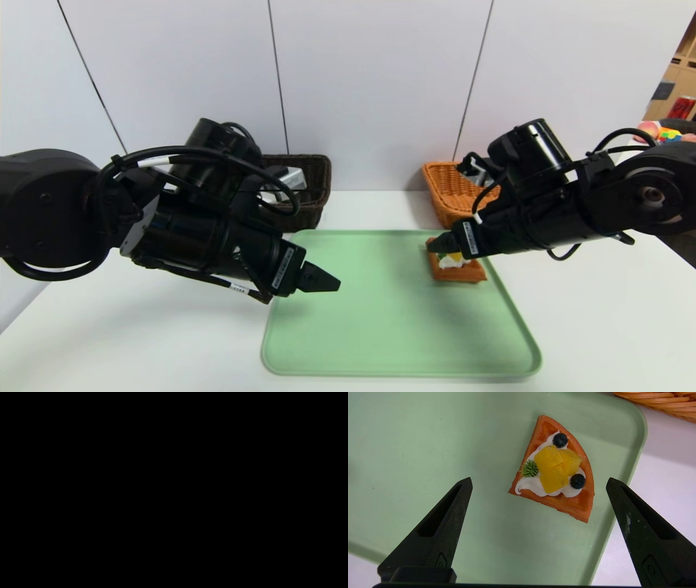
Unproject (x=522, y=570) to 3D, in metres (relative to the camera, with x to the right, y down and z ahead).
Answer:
(-0.002, 0.095, 0.211)

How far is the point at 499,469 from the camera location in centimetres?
20.7

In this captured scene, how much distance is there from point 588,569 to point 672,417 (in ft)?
0.625

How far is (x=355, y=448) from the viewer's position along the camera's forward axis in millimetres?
225

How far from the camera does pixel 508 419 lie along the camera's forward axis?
0.202 m

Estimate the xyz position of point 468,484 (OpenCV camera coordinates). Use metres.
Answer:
(-0.034, -0.004, 0.110)

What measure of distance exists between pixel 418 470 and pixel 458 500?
160mm

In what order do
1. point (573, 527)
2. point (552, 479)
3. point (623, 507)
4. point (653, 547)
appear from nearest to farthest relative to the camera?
1. point (653, 547)
2. point (623, 507)
3. point (552, 479)
4. point (573, 527)

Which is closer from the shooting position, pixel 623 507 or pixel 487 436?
pixel 623 507

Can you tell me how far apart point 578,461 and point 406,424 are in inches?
8.30

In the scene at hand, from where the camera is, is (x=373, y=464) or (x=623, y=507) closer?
(x=623, y=507)

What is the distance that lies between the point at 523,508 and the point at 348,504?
232mm

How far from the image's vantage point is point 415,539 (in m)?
0.070

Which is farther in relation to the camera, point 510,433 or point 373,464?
point 373,464

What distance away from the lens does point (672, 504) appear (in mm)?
191

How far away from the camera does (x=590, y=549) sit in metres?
0.201

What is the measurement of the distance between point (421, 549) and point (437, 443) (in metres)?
0.180

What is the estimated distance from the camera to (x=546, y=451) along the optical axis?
14.4 cm

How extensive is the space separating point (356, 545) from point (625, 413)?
1.206 ft

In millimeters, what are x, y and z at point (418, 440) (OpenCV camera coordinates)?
(-129, -63, 215)

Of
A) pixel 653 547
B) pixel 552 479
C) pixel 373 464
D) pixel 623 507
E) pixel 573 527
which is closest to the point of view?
pixel 653 547

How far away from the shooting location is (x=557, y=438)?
0.497 feet

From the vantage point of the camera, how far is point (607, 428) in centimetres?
19.2
